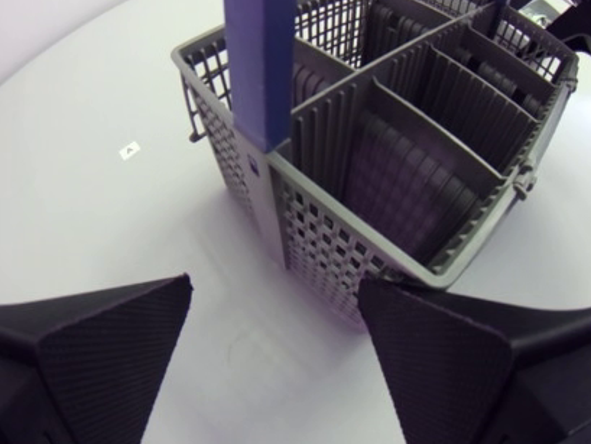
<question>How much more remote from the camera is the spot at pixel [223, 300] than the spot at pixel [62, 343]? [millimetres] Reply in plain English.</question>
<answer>The extra depth of the spot at pixel [223, 300] over the spot at pixel [62, 343] is 154 mm.</answer>
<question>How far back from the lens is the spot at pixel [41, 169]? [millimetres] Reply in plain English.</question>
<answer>From the viewpoint of this photo, the spot at pixel [41, 169] is 252 mm away.</answer>
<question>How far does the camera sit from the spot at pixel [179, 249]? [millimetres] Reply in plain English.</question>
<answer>From the lens, the spot at pixel [179, 249] is about 214 mm away.</answer>
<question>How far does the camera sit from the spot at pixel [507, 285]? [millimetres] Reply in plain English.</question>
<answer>The distance between the lens and the spot at pixel [507, 285] is 195 mm.</answer>
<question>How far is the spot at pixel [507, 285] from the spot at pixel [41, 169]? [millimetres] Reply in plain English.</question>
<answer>distance from the spot at pixel [507, 285] to the spot at pixel [41, 169] is roughly 419 mm</answer>
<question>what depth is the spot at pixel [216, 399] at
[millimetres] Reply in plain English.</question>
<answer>The spot at pixel [216, 399] appears at a camera distance of 170 mm.</answer>
